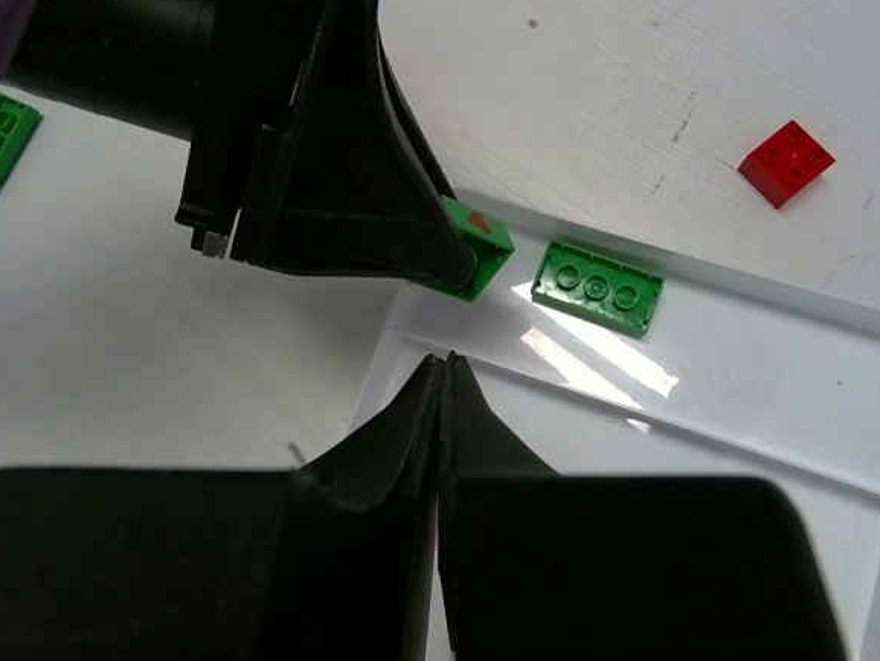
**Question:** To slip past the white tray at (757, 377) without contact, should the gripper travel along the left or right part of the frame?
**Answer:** Left.

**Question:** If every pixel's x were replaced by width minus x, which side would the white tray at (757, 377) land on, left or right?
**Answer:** Left.

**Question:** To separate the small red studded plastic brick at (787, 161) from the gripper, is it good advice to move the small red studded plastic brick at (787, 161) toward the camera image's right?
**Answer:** Yes.

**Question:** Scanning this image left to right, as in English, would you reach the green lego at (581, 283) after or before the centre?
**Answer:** After.

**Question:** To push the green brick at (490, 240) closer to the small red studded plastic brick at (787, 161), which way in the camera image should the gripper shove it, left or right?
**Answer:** Right.

